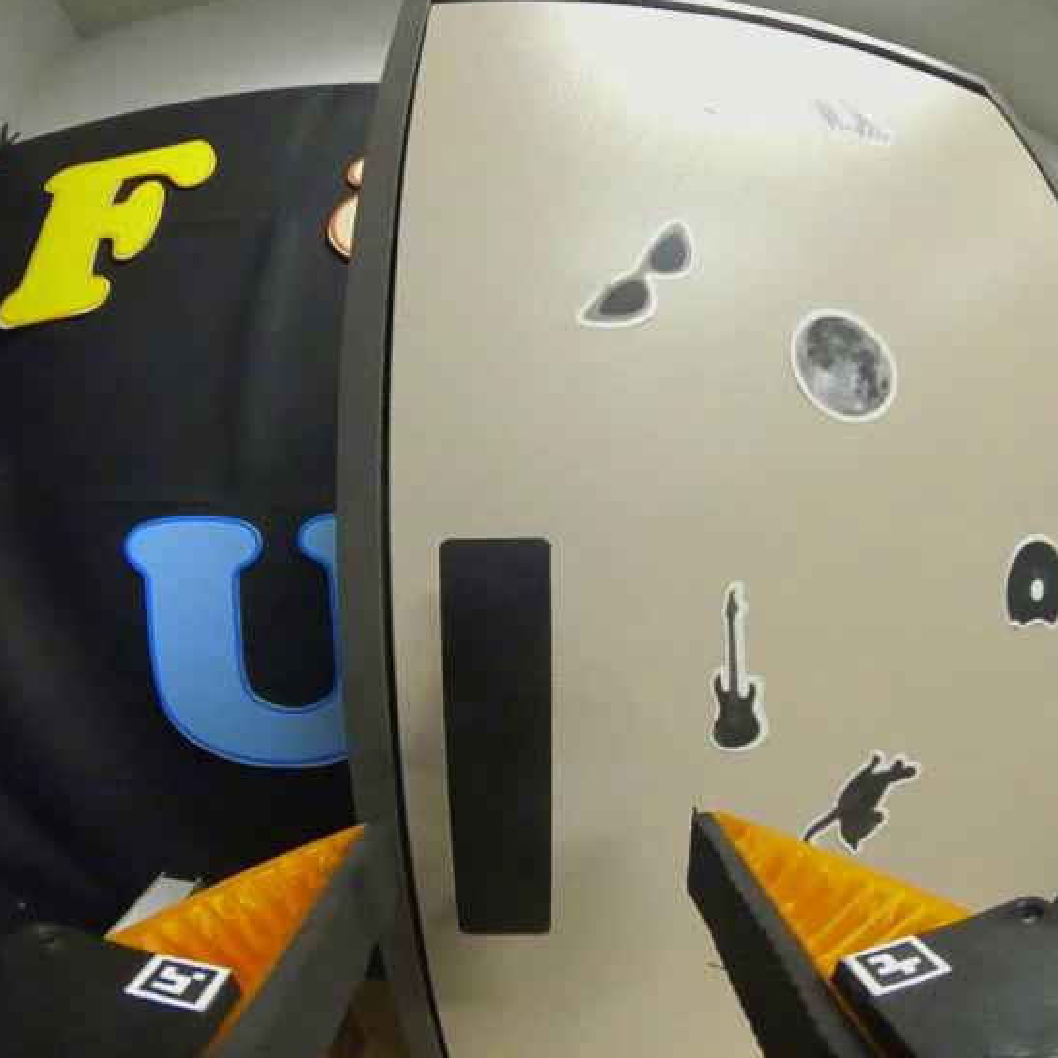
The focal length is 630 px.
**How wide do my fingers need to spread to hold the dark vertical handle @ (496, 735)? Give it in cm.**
3.6 centimetres

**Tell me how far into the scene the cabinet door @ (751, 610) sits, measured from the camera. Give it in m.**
0.211 metres

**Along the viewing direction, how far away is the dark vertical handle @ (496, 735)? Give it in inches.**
8.1 inches

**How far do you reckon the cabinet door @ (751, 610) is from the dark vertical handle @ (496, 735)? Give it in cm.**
10.1 centimetres

